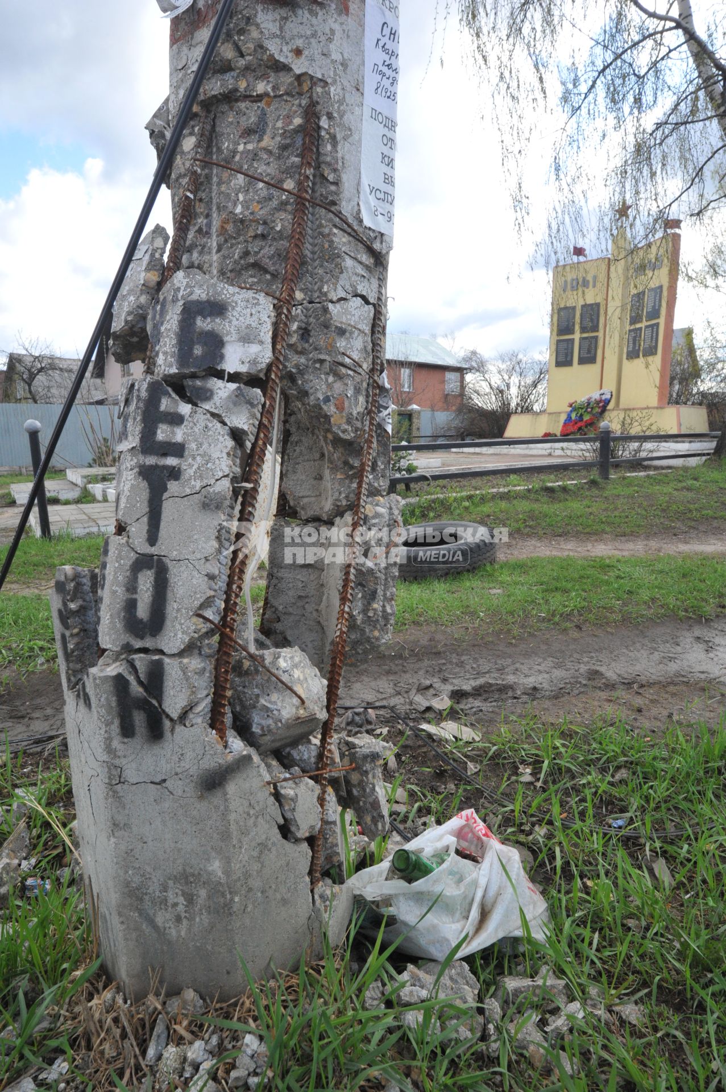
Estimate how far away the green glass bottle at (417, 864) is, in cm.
185.4
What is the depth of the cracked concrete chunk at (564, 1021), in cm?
159.8
